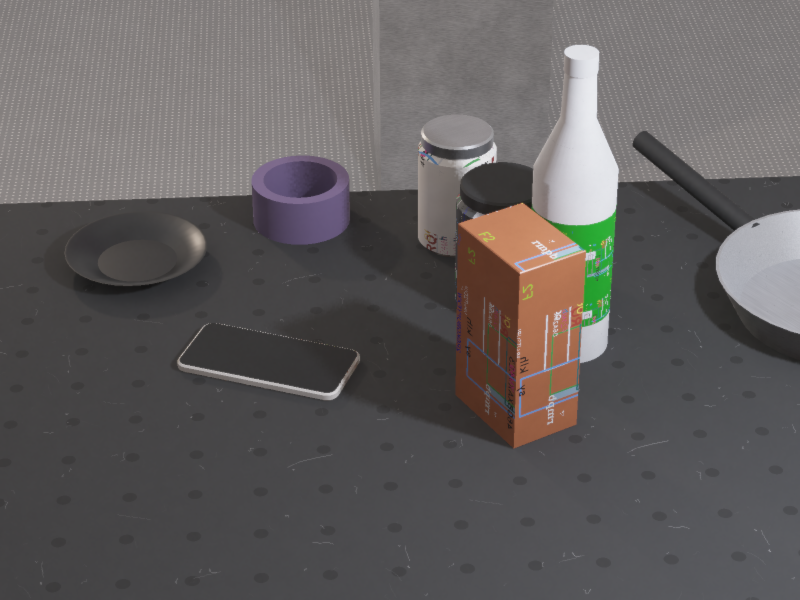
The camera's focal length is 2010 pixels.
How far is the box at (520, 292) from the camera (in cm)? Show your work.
True size ~ 21.2 cm
Edges: (518, 446), (522, 203)
Apparent size = sqrt((522 - 518)**2 + (446 - 203)**2) = 243 px
Depth = focal length * true size / apparent size = 2010 * 21.2 / 243 = 175.4 cm
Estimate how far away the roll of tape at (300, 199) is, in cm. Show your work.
True size ~ 9.8 cm
Edges: (253, 202), (349, 197)
Apparent size = sqrt((349 - 253)**2 + (202 - 197)**2) = 96 px
Depth = focal length * true size / apparent size = 2010 * 9.8 / 96 = 205.2 cm
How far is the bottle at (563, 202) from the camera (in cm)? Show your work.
True size ~ 7.5 cm
Edges: (532, 201), (615, 205)
Apparent size = sqrt((615 - 532)**2 + (205 - 201)**2) = 83 px
Depth = focal length * true size / apparent size = 2010 * 7.5 / 83 = 181.6 cm
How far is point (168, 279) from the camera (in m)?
1.95
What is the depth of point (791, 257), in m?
2.01
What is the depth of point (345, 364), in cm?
184.9
